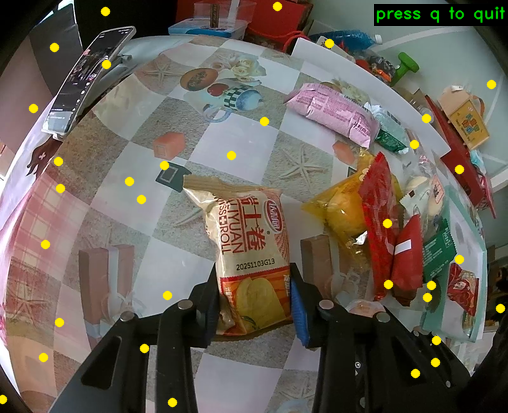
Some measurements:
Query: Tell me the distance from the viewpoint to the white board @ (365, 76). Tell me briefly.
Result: Somewhere near 0.231 meters.
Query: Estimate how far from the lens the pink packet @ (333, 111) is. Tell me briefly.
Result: Depth: 0.162 meters.
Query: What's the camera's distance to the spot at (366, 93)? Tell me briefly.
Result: About 0.240 meters.
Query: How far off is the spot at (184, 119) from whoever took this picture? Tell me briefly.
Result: Estimated at 0.157 meters.
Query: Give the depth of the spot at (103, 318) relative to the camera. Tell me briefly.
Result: The depth is 0.099 meters.
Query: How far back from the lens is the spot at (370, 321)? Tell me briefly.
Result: About 0.065 meters from the camera.
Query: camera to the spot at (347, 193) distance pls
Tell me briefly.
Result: Roughly 0.129 meters from the viewpoint.
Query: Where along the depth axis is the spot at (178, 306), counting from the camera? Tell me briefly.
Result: Roughly 0.074 meters.
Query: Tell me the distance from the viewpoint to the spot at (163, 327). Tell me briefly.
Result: It's 0.061 meters away.
